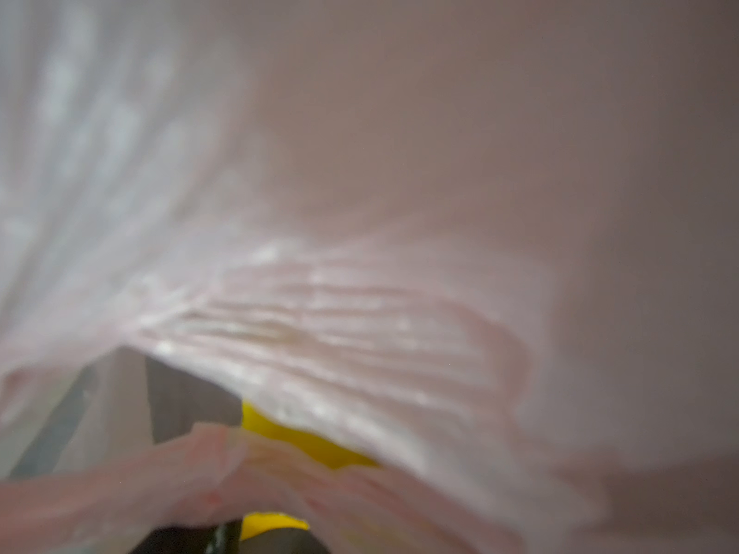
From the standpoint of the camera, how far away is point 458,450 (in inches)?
5.13

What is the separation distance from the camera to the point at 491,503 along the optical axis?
127 mm

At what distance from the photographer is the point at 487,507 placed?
126 millimetres

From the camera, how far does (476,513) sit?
7.0 centimetres

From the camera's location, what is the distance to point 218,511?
0.07m

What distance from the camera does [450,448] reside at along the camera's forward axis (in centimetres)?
13.1
